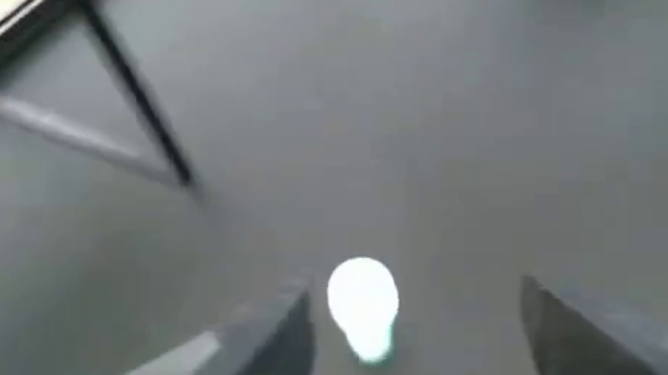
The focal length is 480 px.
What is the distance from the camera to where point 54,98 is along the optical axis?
1.221 ft

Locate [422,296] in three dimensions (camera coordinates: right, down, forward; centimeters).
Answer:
(4.8, 5.9, 25.0)

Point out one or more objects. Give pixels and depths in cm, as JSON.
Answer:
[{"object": "bottle", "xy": [364, 306], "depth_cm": 18.5}]

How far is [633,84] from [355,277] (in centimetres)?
26.0

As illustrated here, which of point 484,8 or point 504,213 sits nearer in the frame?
point 504,213

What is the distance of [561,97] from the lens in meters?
0.319

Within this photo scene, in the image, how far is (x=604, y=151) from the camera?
290mm

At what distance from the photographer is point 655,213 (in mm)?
261

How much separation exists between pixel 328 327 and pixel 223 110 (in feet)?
0.584

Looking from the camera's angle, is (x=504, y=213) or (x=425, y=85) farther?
(x=425, y=85)

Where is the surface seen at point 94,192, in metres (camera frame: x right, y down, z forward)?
(-0.152, 0.004, 0.317)

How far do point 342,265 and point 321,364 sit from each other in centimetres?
5.5

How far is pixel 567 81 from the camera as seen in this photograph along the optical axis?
0.327 meters

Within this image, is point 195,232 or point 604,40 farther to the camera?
point 604,40

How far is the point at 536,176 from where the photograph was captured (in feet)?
0.934

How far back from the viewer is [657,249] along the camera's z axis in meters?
0.248

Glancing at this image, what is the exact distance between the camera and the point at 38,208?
1.032 feet

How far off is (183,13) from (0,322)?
0.270 meters
